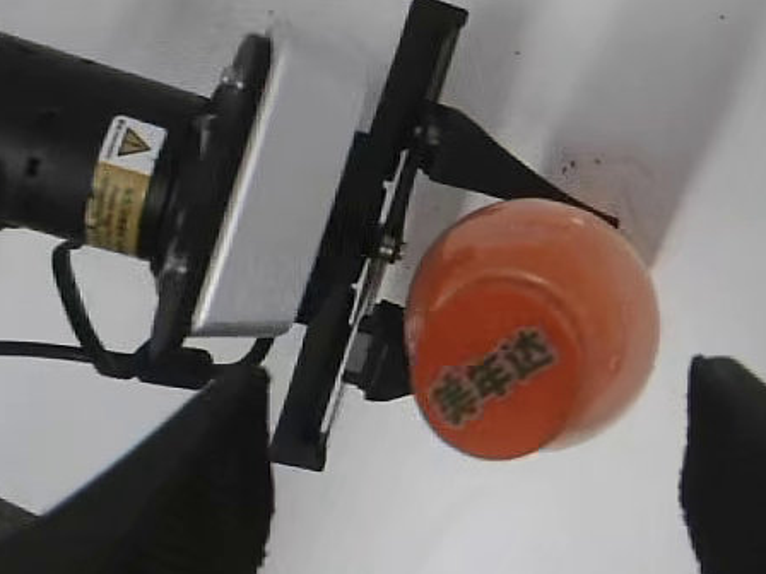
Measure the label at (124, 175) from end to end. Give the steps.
Physical span ~ 4.1 cm
Endpoints: (105, 249), (139, 120)
Apparent span = sqrt((139 - 105)**2 + (249 - 120)**2) = 133 px
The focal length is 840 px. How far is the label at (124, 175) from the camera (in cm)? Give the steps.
Distance from the camera = focal length * physical span / apparent span = 840 * 4.1 / 133 = 25.9 cm
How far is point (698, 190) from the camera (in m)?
0.37
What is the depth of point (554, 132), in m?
0.38
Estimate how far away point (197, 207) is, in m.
0.20
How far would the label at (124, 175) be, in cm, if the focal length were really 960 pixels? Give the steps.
Distance from the camera = focal length * physical span / apparent span = 960 * 4.1 / 133 = 29.6 cm
